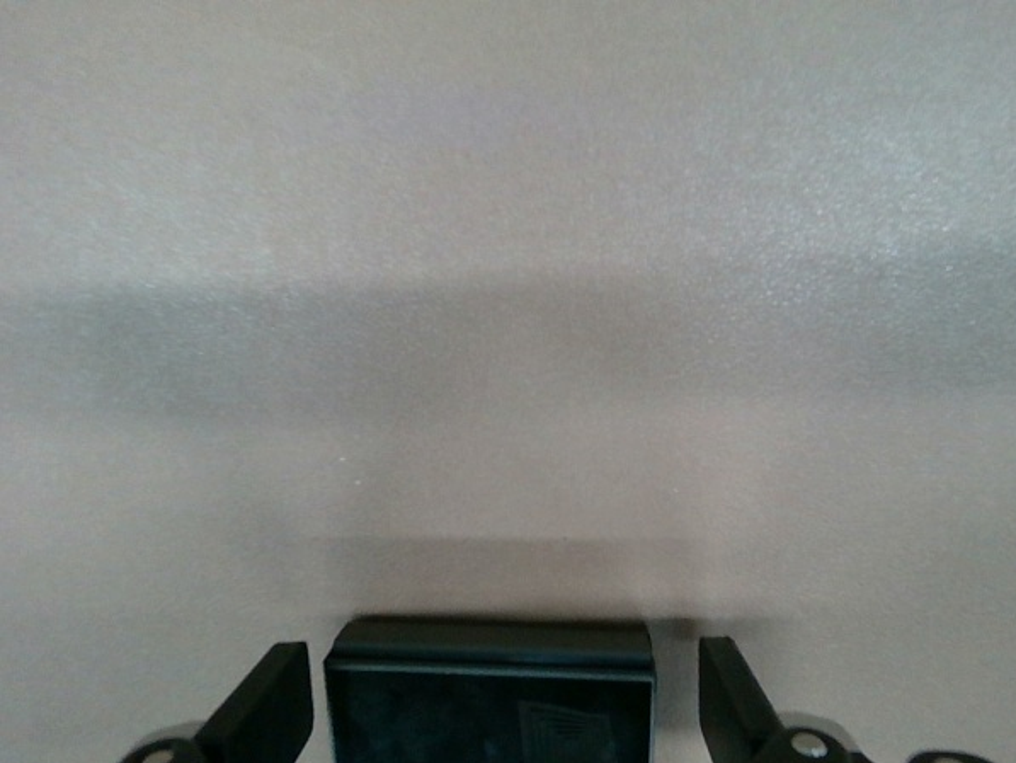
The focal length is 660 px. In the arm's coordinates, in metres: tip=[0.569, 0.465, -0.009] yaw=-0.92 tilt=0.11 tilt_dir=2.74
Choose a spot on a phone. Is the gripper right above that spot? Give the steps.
Phone: at (489, 716)
Where the gripper would land: (505, 651)
Error right in the image ≈ 0.000 m
Error up in the image ≈ -0.002 m
Image right, in the arm's axes = (cos(yaw), sin(yaw)) = (cos(-0.92), sin(-0.92)) = (0.606, -0.796)
Image up, in the arm's axes = (-sin(yaw), cos(yaw)) = (0.796, 0.606)
Move = error right · image right + error up · image up = 0.000 · (0.606, -0.796) + (-0.002) · (0.796, 0.606) = (-0.002, -0.001) m
Target = tip + move = (0.569, 0.465) + (-0.002, -0.001) = (0.567, 0.464) m
Distance to move = √((-0.002)² + (-0.001)²) = 0.002 m
Lined up (within 0.02 m)? 0.002 < 0.02, so yes
